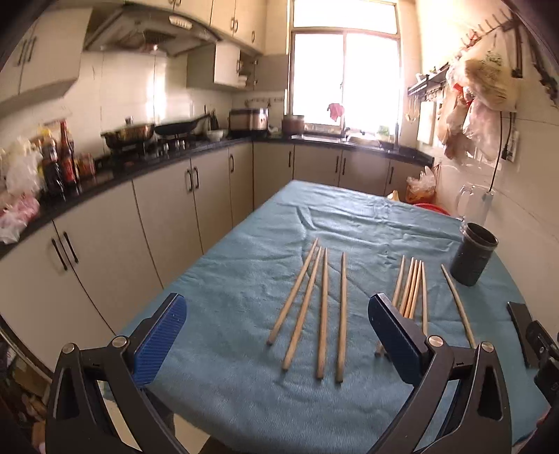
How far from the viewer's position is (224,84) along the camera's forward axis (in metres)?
1.461

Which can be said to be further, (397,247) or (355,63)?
(355,63)

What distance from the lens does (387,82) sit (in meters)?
1.504

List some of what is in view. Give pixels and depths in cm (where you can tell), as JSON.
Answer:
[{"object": "spread group", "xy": [323, 307], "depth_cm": 26.2}, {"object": "table", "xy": [349, 217], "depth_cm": 50.7}, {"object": "single chopstick", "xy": [458, 304]}, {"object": "dark utensil holder", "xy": [473, 253]}]

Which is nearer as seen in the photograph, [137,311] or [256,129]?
[137,311]

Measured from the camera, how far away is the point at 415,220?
20.55 inches

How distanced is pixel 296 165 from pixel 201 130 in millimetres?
932

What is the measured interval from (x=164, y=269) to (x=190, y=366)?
3.299ft

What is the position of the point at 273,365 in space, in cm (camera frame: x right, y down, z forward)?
(-0.5, 13.6, 19.1)

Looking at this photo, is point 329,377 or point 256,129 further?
point 256,129

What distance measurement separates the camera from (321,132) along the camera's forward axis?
1.947m

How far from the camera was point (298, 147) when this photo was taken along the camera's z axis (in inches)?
61.63

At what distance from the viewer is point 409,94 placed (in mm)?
1393

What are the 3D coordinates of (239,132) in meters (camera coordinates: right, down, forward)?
(-0.320, -0.841, 1.646)

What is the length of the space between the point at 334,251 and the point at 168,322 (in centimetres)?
33.4

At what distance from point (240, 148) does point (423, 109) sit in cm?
157.7

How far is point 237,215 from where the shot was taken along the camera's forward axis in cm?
172.0

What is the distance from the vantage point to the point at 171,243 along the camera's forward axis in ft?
3.463
